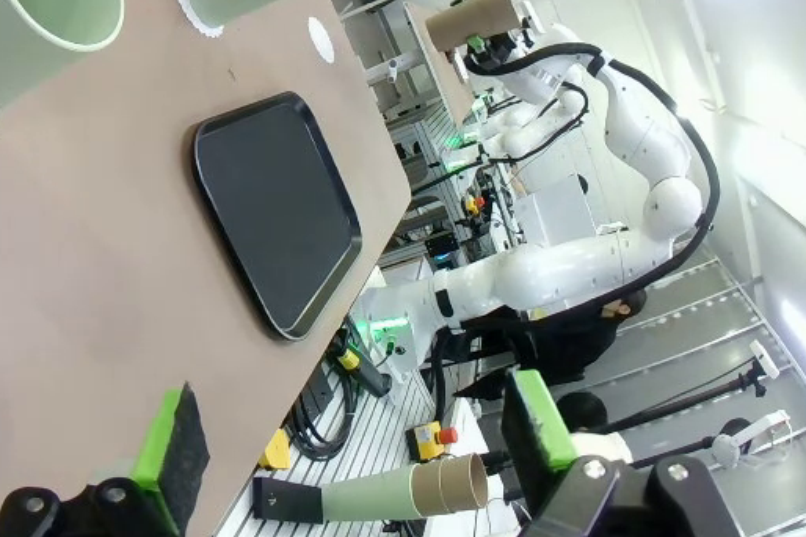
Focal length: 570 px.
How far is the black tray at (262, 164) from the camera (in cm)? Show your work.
Real span ≈ 25.9 cm
Opposite edges: (237, 110), (324, 305)
Apparent span = sqrt((324 - 237)^2 + (305 - 110)^2) = 214 px
Distance from the camera = focal length * real span / apparent span = 570 * 25.9 / 214 = 69.0 cm
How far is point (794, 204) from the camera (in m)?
3.09
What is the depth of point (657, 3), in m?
4.15
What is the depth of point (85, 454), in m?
0.32
